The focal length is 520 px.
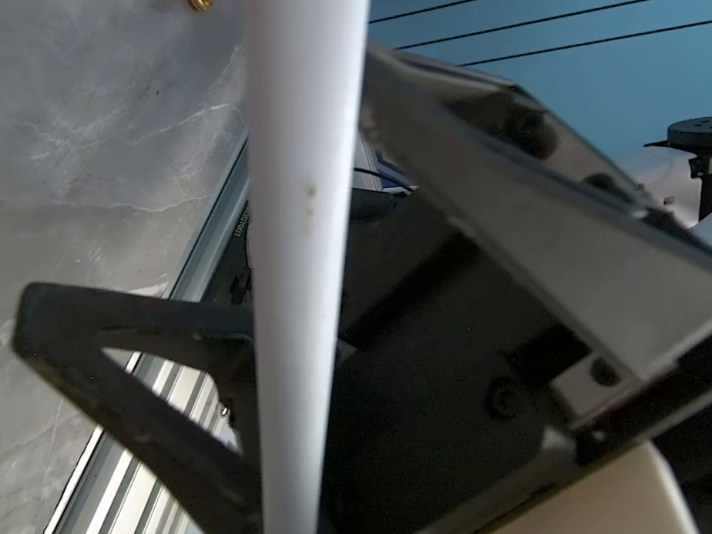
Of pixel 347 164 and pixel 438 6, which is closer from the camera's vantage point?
pixel 347 164

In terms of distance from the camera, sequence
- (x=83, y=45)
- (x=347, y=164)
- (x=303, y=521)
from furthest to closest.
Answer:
(x=83, y=45) → (x=303, y=521) → (x=347, y=164)

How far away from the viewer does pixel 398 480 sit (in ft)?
0.384

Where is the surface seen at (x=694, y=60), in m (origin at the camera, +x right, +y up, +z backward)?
(0.341, 0.200, -0.576)

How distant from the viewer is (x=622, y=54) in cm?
58.5

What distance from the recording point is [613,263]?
83 mm

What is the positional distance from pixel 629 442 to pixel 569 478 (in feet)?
0.045

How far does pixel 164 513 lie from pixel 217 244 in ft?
0.578

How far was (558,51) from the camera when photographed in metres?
0.595

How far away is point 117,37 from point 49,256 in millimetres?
129

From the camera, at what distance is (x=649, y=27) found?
1.838 feet

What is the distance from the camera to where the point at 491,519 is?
118 millimetres

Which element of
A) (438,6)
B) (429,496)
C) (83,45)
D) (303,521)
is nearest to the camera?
(303,521)

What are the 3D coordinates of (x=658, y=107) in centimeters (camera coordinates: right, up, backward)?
(33.0, 16.7, -62.0)

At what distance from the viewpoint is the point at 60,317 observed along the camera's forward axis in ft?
0.292

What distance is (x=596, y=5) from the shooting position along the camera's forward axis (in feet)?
1.818

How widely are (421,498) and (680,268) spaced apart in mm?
64

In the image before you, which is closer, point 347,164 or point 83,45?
point 347,164

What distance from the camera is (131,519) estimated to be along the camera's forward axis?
0.307m

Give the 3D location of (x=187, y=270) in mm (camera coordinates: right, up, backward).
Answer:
(-120, -2, -350)

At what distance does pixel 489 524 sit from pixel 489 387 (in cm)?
3.0

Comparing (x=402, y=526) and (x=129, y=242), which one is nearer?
(x=402, y=526)

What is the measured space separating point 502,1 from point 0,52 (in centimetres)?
50.1
